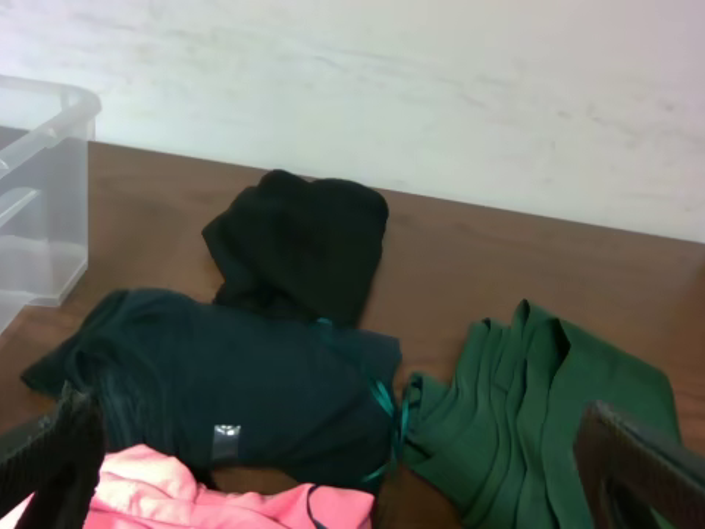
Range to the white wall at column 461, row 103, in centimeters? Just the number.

56.5

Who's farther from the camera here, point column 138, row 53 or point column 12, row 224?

point column 138, row 53

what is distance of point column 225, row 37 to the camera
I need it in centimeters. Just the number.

52.6

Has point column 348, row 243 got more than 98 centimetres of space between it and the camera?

No

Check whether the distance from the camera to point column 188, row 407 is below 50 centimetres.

Yes

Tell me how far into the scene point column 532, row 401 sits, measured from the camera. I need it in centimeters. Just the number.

26.7

